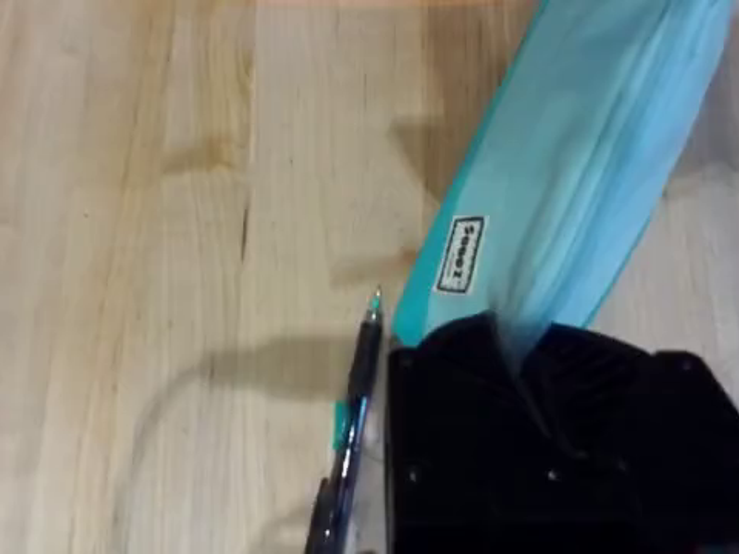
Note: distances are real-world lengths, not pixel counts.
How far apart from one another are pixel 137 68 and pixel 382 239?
0.547 feet

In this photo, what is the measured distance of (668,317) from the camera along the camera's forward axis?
0.27 meters

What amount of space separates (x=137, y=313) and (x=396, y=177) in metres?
0.15

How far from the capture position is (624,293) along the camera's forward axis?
0.27m

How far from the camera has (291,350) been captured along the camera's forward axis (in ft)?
0.89

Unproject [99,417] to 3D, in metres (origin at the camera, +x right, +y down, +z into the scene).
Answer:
(-0.129, 0.067, 0.268)

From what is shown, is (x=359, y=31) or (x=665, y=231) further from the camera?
(x=359, y=31)

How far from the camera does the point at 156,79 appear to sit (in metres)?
0.31

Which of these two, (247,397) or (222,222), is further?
(222,222)

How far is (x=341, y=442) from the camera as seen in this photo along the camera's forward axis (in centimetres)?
25.9

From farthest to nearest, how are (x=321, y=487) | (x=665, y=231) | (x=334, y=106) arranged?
(x=334, y=106)
(x=665, y=231)
(x=321, y=487)

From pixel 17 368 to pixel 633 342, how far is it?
11.67 inches

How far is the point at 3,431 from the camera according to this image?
26.9cm

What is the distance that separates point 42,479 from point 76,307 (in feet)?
0.27

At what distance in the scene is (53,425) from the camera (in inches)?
10.56

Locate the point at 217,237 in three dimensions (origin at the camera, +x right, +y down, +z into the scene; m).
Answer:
(-0.077, -0.020, 0.285)

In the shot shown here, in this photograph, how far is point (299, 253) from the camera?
0.28m

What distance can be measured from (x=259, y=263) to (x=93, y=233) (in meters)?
0.09

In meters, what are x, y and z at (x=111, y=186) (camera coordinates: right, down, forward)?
(-0.134, -0.047, 0.294)

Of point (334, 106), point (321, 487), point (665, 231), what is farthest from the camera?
point (334, 106)

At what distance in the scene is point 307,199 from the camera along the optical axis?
287 millimetres

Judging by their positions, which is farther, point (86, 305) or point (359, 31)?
point (359, 31)

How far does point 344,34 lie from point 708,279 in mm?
225
